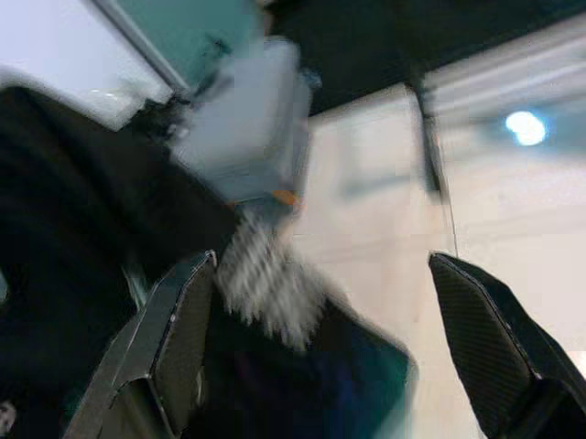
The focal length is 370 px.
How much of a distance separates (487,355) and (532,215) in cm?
85.2

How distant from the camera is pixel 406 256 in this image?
0.862 meters

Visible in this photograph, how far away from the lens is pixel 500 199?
2.731 ft

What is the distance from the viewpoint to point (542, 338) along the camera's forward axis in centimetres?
7.3

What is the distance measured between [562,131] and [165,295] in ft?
3.344

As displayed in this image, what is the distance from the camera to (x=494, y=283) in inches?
3.44

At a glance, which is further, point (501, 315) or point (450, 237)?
point (450, 237)

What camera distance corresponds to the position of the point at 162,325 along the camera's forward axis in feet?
0.252

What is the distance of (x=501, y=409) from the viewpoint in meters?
0.076

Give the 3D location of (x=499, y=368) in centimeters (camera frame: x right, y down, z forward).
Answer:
(4.3, 3.2, 7.6)

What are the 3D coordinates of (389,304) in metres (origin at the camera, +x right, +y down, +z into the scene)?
(0.216, 0.201, 0.820)

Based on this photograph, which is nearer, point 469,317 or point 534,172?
point 469,317

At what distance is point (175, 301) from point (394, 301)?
79.8cm

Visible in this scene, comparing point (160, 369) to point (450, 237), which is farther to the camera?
point (450, 237)

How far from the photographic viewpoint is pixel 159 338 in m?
0.074

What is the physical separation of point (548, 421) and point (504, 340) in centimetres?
1.5

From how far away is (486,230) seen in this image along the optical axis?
813 mm

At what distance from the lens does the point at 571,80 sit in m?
0.893

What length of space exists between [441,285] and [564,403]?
0.134 feet

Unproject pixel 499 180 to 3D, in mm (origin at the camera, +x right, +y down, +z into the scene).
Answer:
(480, -77, 854)

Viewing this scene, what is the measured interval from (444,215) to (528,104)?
0.360 m
